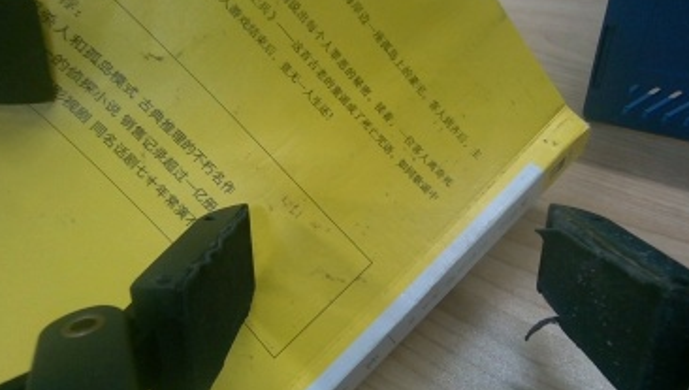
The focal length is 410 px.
Report the depth value at pixel (605,127). approximately 15.6 centimeters
Depth comparison between pixel (59,181) and pixel (552,34): which is farther? pixel (552,34)
Could you check if pixel (38,219) is closer to the camera than 20 centimeters? Answer yes or no. yes
Compute the depth of pixel (430,223) in camera coordinates. approximately 12.2 centimeters
How much distance lies between pixel (552,34) and pixel (59,181), point to point? approximately 21.5 centimeters
